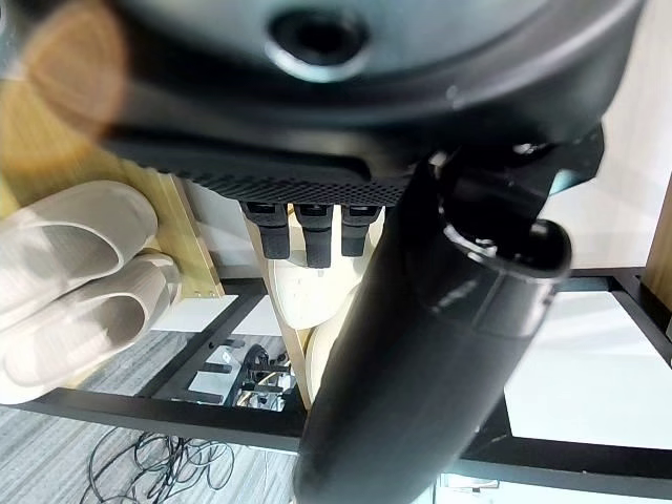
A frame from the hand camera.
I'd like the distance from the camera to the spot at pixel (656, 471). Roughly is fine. 21 centimeters
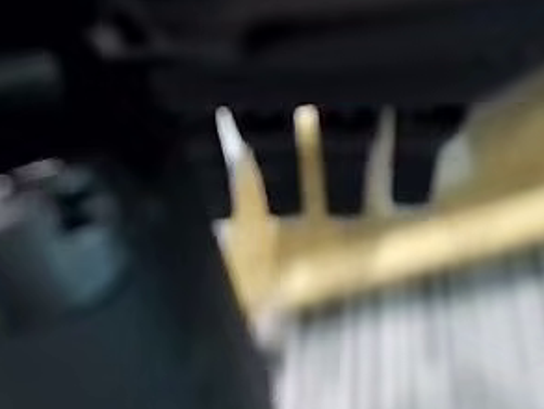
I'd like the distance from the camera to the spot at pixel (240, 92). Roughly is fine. 7 centimeters
